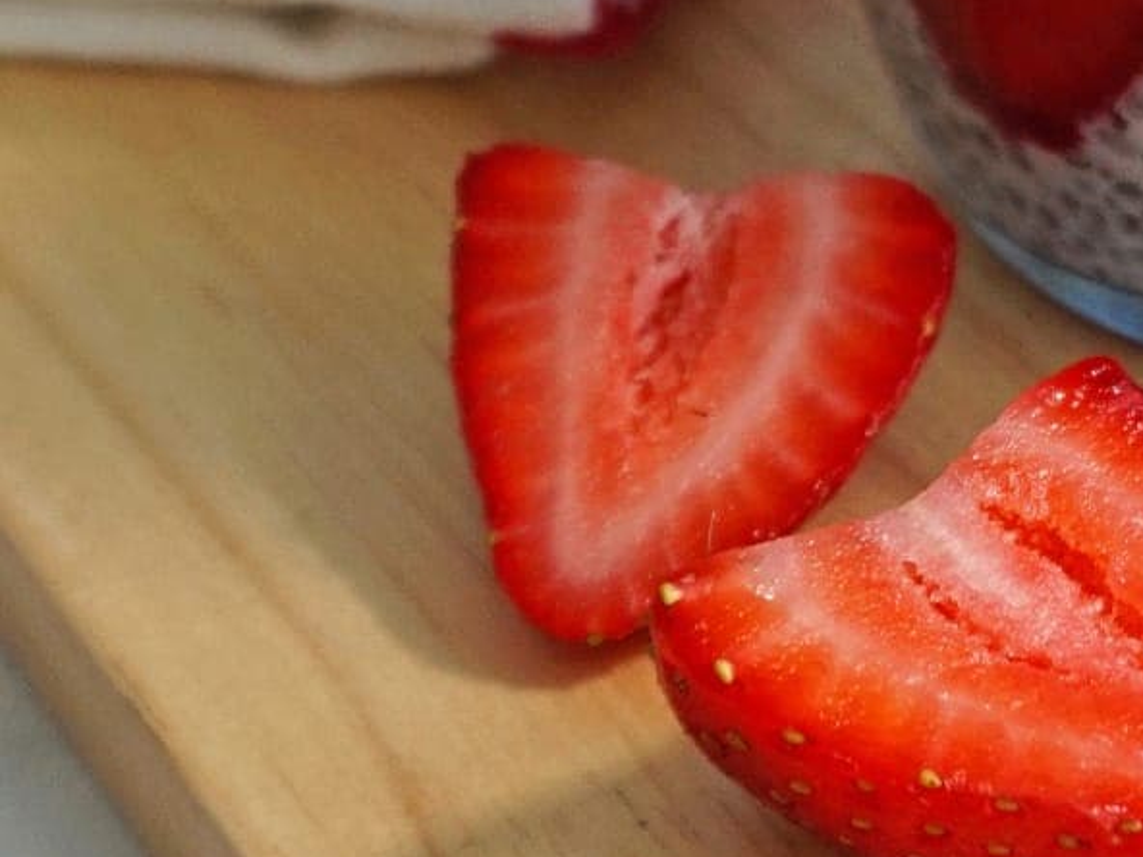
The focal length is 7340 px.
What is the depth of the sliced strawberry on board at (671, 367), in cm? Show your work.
Opposite edges: (601, 159), (601, 647)
Physical size ≈ 3.2 cm
Apparent size = 647 - 159 = 488 px
Depth = focal length * physical size / apparent size = 7340 * 3.2 / 488 = 48.1 cm
